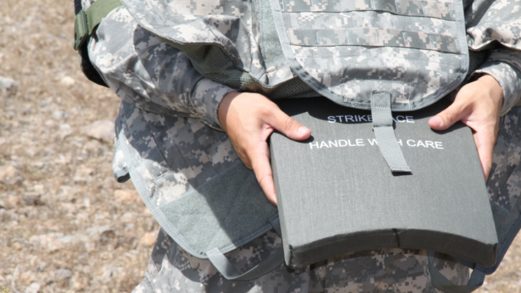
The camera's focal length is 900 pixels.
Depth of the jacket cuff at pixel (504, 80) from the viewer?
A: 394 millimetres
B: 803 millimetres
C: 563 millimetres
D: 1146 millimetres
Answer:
D
